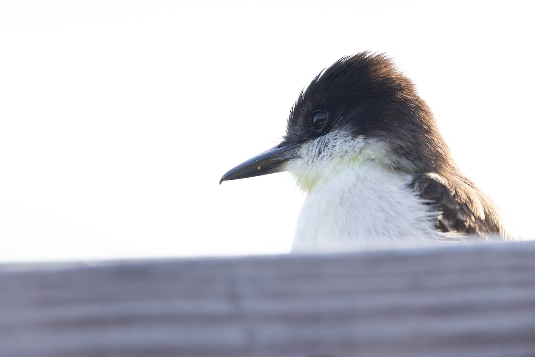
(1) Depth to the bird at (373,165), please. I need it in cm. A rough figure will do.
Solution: The depth is 26 cm.
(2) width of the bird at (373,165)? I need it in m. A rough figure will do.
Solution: 0.07 m
